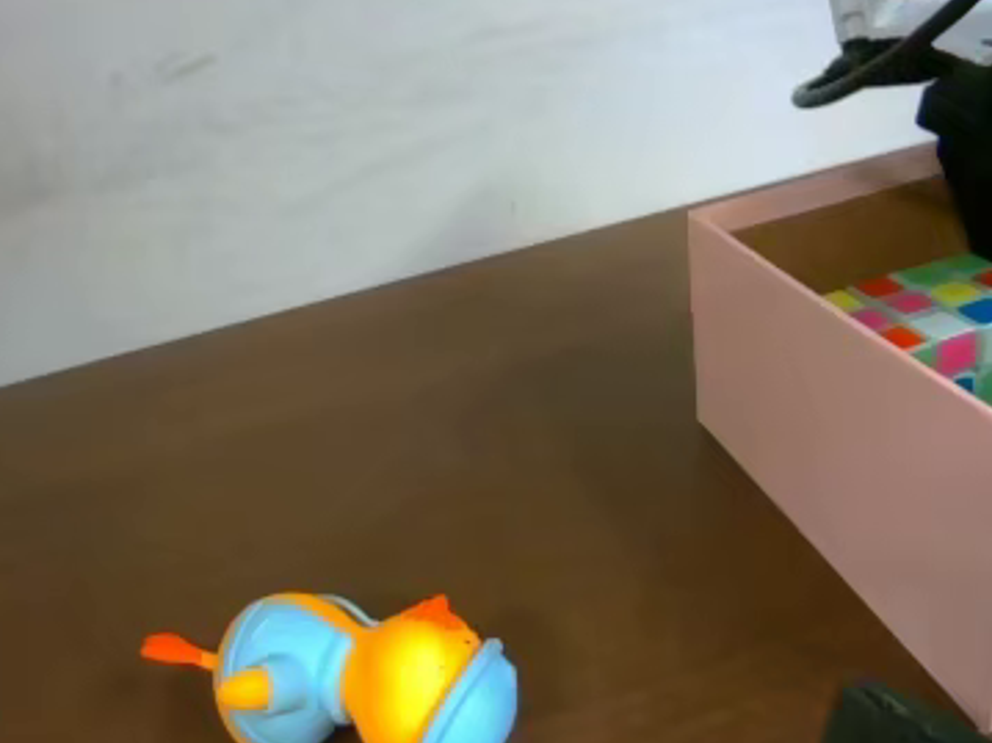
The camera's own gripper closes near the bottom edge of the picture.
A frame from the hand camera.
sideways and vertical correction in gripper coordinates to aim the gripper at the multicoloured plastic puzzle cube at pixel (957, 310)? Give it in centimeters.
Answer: 21.2 right, then 4.3 down
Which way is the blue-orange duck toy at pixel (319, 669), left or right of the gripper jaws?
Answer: left
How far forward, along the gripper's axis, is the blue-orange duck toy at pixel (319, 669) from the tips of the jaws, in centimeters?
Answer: 14.3
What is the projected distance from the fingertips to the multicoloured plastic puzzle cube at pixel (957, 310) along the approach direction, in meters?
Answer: 0.255
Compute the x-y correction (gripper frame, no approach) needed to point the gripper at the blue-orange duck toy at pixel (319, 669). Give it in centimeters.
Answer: 2.6 left, then 12.0 down
